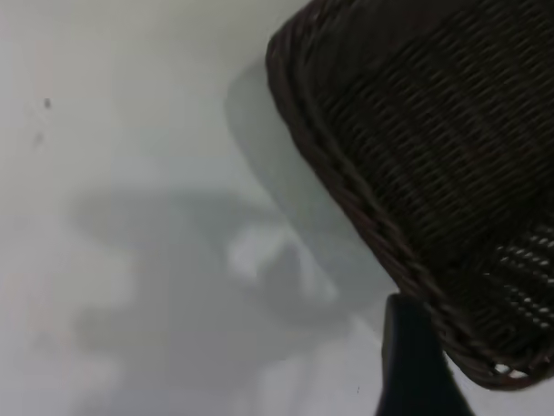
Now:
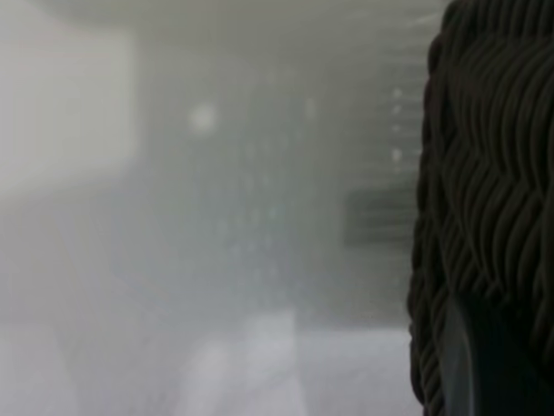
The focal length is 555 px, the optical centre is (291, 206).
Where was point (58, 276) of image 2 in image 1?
[266, 147]
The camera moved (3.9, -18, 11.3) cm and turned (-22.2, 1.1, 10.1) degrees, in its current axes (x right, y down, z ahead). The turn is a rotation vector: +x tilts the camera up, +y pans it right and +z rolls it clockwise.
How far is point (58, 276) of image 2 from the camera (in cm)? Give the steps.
Match in image 1: (266, 147)
Lens distortion: small
With the camera's turn undone = (266, 147) rotated by (22.2, -1.1, -10.1) degrees = (219, -84)
Disparity in y = -84 - 276 = -360 px
Pixels from centre = -84 - 206 = -290 px
Depth = (focal length * move down - pixels from centre * move ahead) / disparity = (555 * (-18) - (-290) * 11.3) / (-360) = (-9990 - (-3277)) / (-360) = -6713 / (-360) = 18.6 cm
